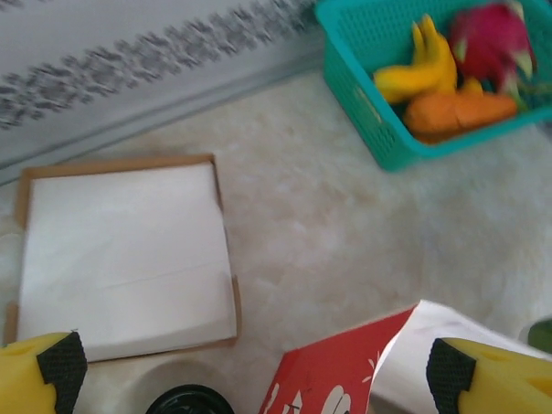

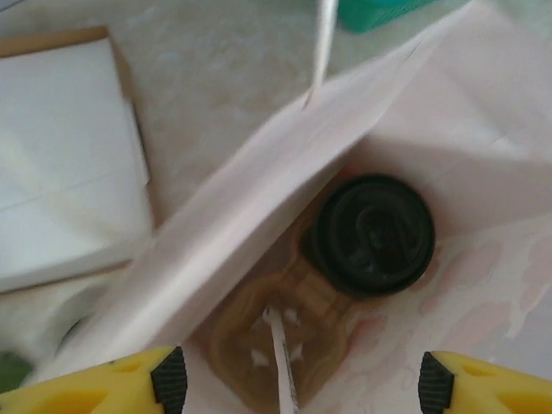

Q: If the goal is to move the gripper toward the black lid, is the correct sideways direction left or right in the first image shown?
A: left
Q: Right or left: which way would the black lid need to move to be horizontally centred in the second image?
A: left
